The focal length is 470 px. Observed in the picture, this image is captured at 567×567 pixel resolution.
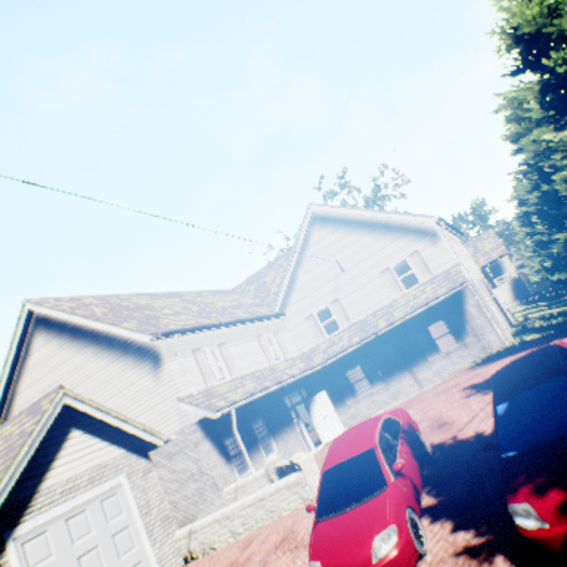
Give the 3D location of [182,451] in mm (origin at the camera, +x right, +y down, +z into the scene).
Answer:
(-3523, 5877, 17980)

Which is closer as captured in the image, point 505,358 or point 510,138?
point 505,358

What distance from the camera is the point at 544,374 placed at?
7810mm

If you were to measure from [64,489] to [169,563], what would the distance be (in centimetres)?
375

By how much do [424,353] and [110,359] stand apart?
47.5ft

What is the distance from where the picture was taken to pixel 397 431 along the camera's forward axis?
1069cm

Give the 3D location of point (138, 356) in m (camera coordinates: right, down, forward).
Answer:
(-5.46, 2.68, 18.91)

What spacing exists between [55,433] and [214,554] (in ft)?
18.1

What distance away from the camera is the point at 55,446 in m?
13.4

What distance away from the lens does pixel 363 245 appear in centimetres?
2500

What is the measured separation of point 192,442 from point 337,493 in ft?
31.1

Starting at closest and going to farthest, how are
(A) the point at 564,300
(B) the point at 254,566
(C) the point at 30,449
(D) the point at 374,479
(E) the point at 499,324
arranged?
1. (D) the point at 374,479
2. (B) the point at 254,566
3. (C) the point at 30,449
4. (E) the point at 499,324
5. (A) the point at 564,300

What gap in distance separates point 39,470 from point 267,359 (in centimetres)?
1218

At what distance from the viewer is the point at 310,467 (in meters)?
13.1

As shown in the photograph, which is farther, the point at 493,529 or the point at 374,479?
the point at 374,479

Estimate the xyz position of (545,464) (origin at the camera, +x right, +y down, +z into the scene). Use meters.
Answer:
(3.66, 2.48, 6.63)

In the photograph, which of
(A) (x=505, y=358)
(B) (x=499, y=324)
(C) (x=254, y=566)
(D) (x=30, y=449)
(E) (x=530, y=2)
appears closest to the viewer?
(C) (x=254, y=566)

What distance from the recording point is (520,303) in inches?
2065

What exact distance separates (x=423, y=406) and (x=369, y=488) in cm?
842

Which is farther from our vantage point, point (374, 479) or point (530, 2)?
point (530, 2)

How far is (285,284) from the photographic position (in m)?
26.7

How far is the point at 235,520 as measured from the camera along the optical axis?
13986 mm

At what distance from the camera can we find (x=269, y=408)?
22.0 meters
